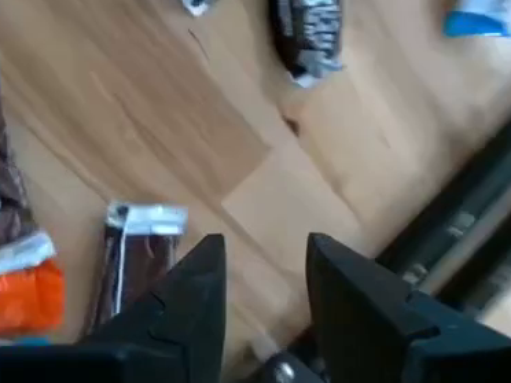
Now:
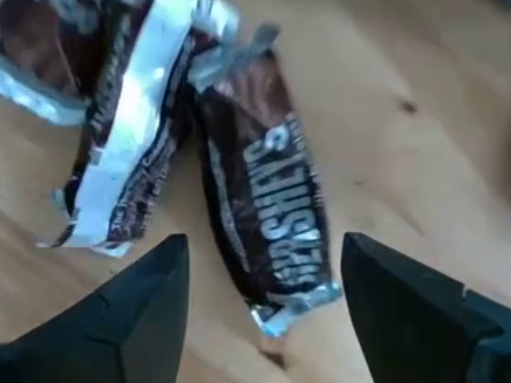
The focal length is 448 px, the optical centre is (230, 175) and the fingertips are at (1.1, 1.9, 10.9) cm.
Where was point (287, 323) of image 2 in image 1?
[309, 83]
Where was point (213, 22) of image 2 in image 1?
out of view
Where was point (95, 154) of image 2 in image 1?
out of view
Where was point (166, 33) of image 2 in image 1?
out of view
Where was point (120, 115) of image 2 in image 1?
out of view
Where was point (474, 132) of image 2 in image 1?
out of view
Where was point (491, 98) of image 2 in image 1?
out of view
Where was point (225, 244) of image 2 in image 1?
[275, 13]
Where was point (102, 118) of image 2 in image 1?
out of view
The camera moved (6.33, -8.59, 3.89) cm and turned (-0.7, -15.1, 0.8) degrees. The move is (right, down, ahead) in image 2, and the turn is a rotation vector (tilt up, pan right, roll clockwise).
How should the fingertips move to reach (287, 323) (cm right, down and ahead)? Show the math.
Same point in image 1: (309, 83)
Lens distortion: small
Corrected for the turn = (309, 83) rotated by (0.7, 15.1, -0.8) degrees = (439, 67)
Disparity in y = 67 − 323 = -256 px
Pixels from centre = 67 − 175 = -108 px
Depth = (focal length × move down − pixels from centre × move ahead) / disparity = (448 × (-8.59) − (-108) × 3.89) / (-256) = (-3848.32 − (-420.12)) / (-256) = -3428.2 / (-256) = 13.4 cm
Right of the camera = (x − centre x) × depth / focal length = (287 − 230) × 13.4 / 448 = 1.7 cm
Down from the camera = (y − centre y) × depth / focal length = (323 − 175) × 13.4 / 448 = 4.4 cm
Offset = (right, down, depth) − fingertips = (1.7, 4.4, 13.4) − (1.1, 1.9, 10.9) = (0.6, 2.5, 2.5) cm
Between the fingers? no
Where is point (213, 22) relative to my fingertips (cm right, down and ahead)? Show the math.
Same point in image 1: out of view, so can't triangulate
Estimated depth ≈ 10.7 cm
Right of the camera = (x − centre x) × depth / focal length = (213 − 230) × 10.7 / 448 = -0.4 cm
Down from the camera = (y − centre y) × depth / focal length = (22 − 175) × 10.7 / 448 = -3.7 cm
Offset = (right, down, depth) − fingertips = (-0.4, -3.7, 10.7) − (1.1, 1.9, 10.9) = (-1.5, -5.6, -0.2) cm
Between the fingers? no
